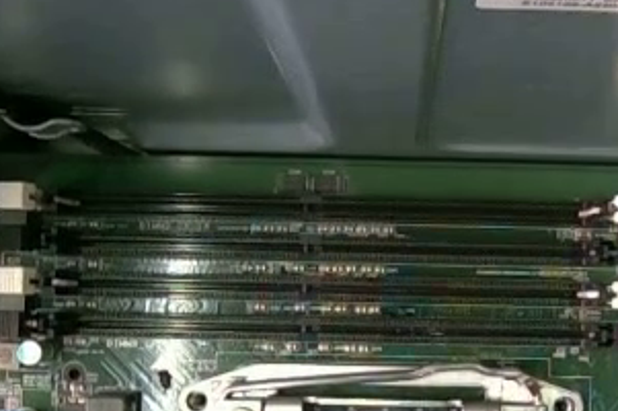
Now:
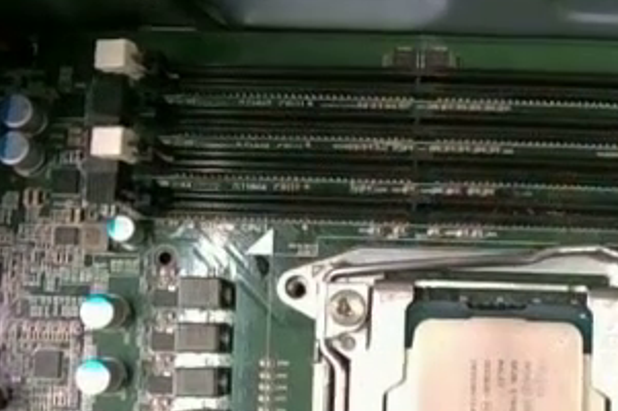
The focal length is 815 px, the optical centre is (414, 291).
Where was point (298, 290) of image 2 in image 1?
[199, 403]
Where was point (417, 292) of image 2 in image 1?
[307, 407]
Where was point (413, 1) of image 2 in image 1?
[296, 135]
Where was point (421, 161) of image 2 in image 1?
[310, 285]
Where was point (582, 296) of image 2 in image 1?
[457, 410]
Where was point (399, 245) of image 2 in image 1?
[291, 360]
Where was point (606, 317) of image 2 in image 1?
out of view
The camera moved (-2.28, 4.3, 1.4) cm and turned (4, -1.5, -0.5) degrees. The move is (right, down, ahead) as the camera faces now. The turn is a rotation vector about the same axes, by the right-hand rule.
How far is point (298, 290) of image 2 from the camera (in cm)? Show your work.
In image 1: (199, 403)
Lens distortion: small
Without the rotation = (199, 403) rotated by (-4, 1.5, 0.5) degrees = (218, 459)
Disparity in y = 459 - 290 = 169 px
Pixels from centre = 459 - 291 = 168 px
Depth = (focal length · move down - pixels from centre · move ahead) / disparity = (815 · 4.3 - 168 · 1.4) / 169 = (3504.5 - 235.2) / 169 = 3269.3 / 169 = 19.3 cm
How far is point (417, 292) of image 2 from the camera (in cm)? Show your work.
In image 1: (307, 407)
Lens distortion: small
Without the rotation = (307, 407) rotated by (-4, 1.5, 0.5) degrees = (326, 464)
Disparity in y = 464 - 292 = 172 px
Pixels from centre = 464 - 291 = 173 px
Depth = (focal length · move down - pixels from centre · move ahead) / disparity = (815 · 4.3 - 173 · 1.4) / 172 = (3504.5 - 242.2) / 172 = 3262.3 / 172 = 19.0 cm
